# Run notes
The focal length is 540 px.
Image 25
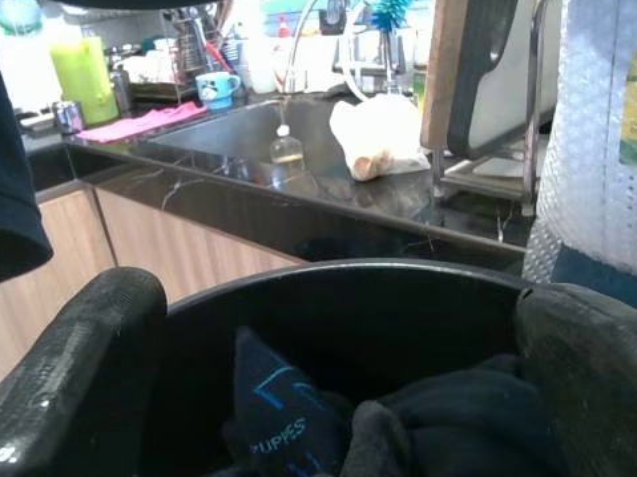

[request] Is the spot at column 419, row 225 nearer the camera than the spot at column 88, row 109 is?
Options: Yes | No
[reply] Yes
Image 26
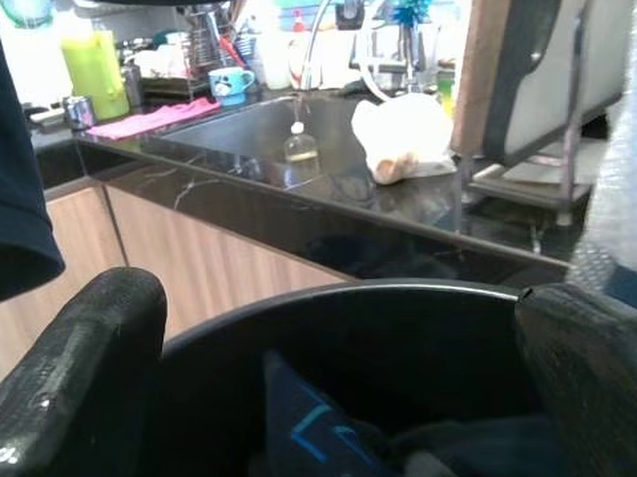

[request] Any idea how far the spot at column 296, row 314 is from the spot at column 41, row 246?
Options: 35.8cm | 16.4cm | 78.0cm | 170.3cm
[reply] 16.4cm
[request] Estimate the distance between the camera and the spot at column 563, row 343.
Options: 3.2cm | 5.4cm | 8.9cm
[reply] 8.9cm
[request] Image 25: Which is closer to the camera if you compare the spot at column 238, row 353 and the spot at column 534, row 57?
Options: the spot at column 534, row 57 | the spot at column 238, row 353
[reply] the spot at column 238, row 353
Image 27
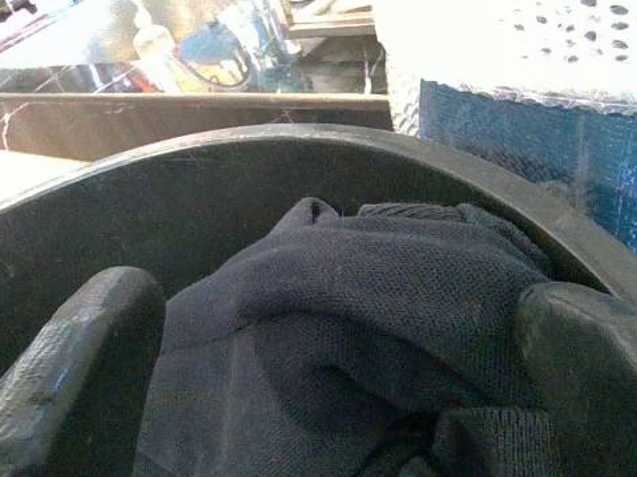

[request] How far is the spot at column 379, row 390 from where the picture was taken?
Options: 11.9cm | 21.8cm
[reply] 11.9cm
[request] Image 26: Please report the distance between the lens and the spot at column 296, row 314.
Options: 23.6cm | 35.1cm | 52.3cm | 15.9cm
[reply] 35.1cm
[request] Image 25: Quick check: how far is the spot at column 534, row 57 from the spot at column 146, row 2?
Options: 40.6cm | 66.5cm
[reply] 40.6cm
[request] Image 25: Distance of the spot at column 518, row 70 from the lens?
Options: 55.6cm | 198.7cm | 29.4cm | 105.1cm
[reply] 55.6cm
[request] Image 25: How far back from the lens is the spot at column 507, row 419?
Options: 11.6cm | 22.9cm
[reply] 22.9cm
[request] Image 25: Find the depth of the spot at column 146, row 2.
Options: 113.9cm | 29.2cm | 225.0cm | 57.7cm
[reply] 29.2cm
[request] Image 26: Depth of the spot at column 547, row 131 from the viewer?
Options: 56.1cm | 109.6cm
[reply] 56.1cm
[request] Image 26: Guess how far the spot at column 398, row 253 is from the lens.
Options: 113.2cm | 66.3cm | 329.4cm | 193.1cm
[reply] 66.3cm
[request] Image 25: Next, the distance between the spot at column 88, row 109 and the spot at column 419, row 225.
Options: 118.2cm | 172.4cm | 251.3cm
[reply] 118.2cm
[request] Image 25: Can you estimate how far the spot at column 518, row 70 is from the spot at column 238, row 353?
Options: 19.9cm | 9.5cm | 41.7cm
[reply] 41.7cm
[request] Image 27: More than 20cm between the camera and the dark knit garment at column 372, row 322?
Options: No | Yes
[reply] No
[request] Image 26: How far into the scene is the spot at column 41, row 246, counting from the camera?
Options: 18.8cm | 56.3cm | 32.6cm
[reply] 32.6cm
